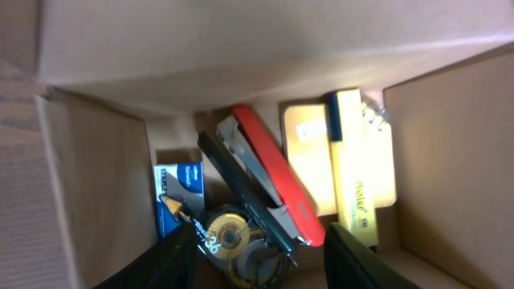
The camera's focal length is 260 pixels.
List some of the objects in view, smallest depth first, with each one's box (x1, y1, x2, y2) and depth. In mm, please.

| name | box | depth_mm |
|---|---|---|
| cardboard box | [0, 0, 514, 288] | 99 |
| cardboard box | [153, 162, 205, 238] | 165 |
| red stapler | [218, 105, 325, 246] | 167 |

